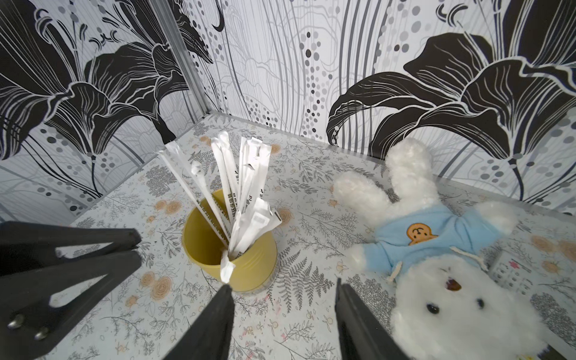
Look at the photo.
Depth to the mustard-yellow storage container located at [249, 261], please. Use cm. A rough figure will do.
26
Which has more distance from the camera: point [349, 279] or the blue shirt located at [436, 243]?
point [349, 279]
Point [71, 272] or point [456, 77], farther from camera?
point [456, 77]
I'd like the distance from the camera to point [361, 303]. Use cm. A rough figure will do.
8
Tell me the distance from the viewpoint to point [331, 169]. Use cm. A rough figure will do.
52
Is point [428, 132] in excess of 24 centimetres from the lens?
Yes.
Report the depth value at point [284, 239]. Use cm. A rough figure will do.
42
